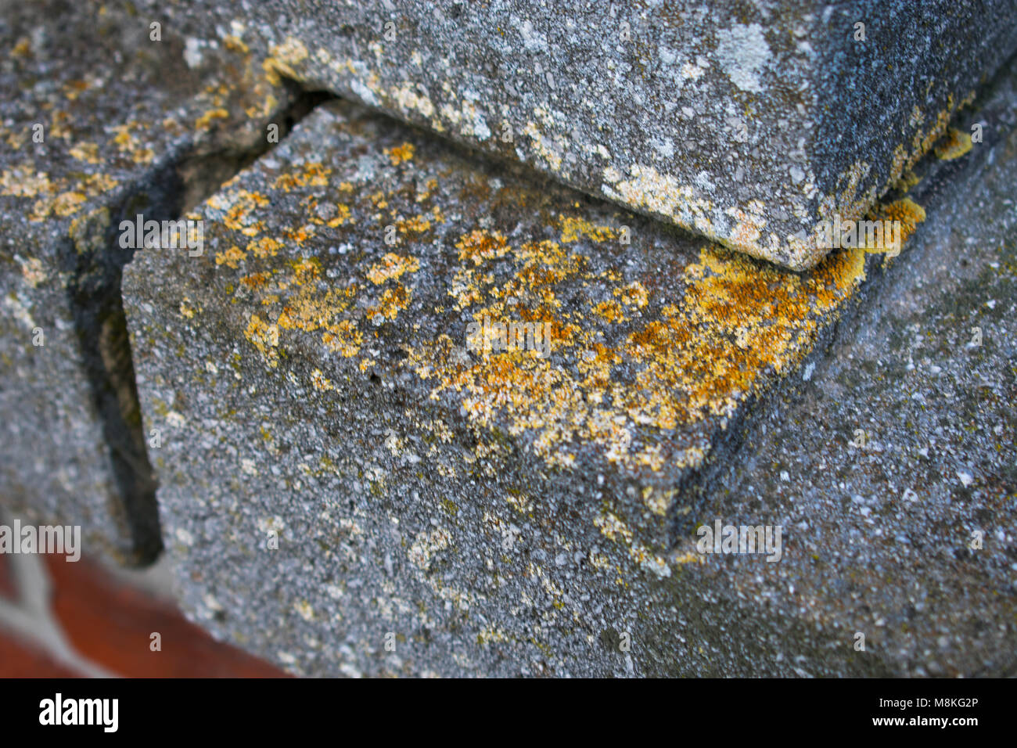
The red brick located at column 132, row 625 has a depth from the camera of 0.380 m.
